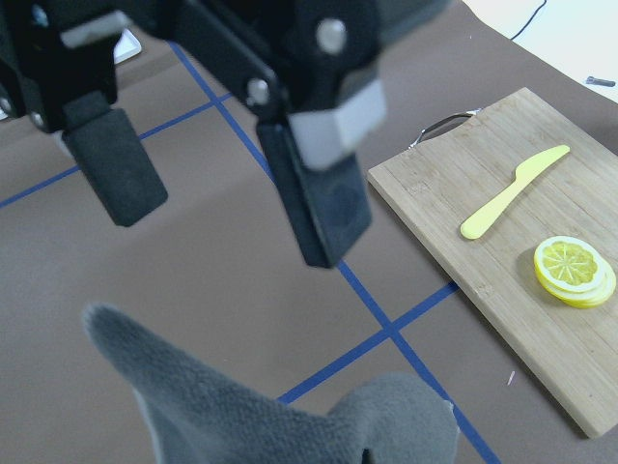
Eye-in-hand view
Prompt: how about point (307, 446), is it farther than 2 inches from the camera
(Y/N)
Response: Y

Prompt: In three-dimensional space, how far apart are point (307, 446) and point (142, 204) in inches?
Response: 4.1 inches

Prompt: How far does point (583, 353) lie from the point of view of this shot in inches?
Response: 15.2 inches

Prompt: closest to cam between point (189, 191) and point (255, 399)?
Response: point (255, 399)

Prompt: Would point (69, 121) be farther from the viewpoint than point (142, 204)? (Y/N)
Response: N

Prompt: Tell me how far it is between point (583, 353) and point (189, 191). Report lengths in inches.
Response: 17.4 inches

